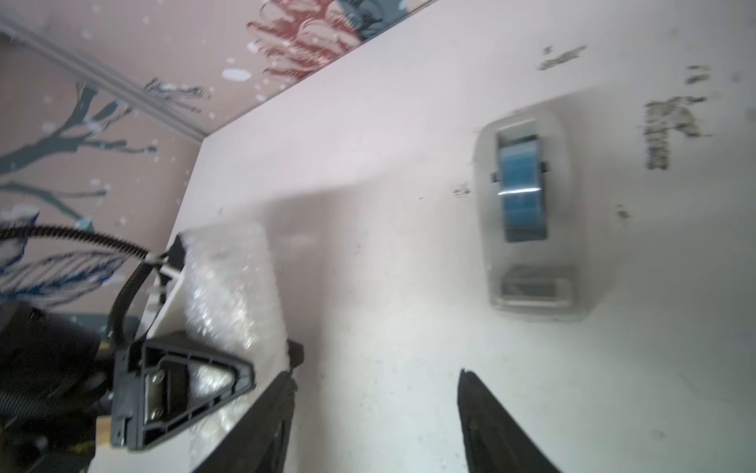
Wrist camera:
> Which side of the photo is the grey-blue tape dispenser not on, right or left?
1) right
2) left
2)
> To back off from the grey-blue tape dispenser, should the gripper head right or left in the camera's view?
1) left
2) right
1)
